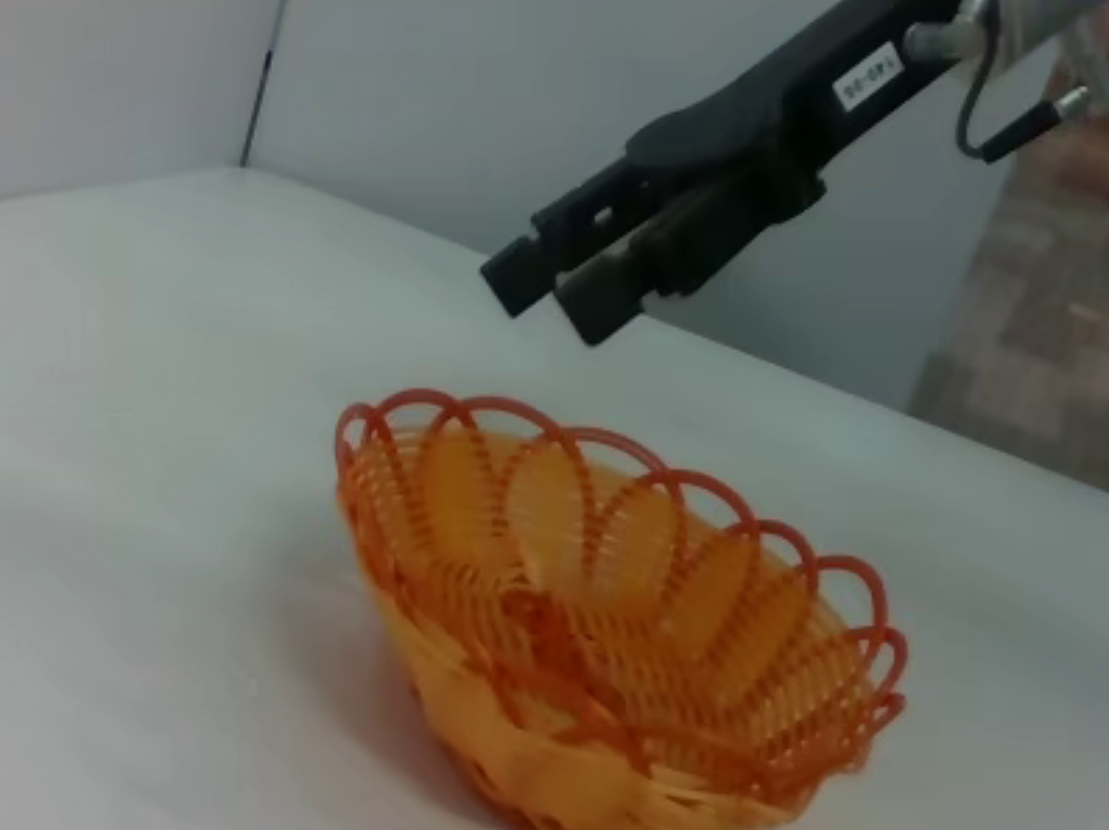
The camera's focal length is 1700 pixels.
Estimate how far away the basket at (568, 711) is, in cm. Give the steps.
Real size ≈ 13.0 cm
Edges: (339, 496), (830, 774)
Apparent size = √((830 − 339)² + (774 − 496)²) = 564 px
Distance from the camera = focal length × real size / apparent size = 1700 × 13.0 / 564 = 39.2 cm
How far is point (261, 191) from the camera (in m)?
0.83
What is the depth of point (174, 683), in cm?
38.6
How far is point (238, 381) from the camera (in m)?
0.58
